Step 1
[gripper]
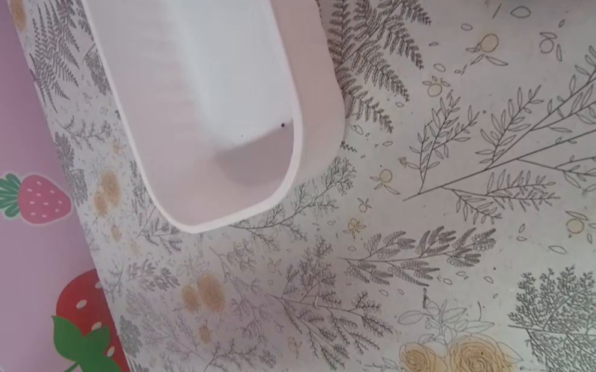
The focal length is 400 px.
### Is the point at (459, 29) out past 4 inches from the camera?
yes

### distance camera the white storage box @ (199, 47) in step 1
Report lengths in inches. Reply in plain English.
Maybe 13.4 inches.

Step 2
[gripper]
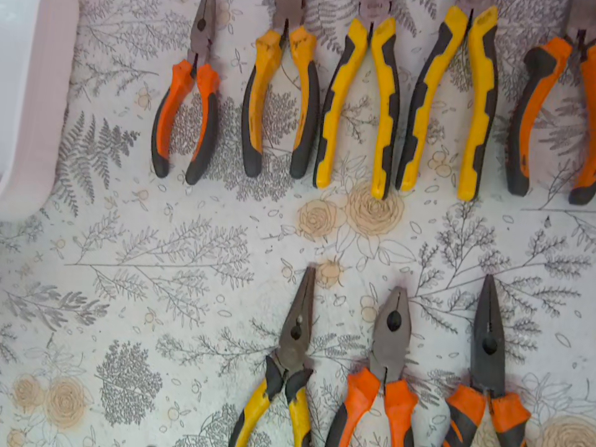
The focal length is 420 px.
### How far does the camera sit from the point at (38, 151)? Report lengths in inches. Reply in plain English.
It's about 12.9 inches away.

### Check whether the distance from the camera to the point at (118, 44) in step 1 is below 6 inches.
no

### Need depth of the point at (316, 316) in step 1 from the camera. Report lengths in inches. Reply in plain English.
Close to 12.5 inches.

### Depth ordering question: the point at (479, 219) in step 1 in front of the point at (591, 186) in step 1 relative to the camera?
no

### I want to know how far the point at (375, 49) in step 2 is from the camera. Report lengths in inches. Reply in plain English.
It's roughly 12.8 inches from the lens.

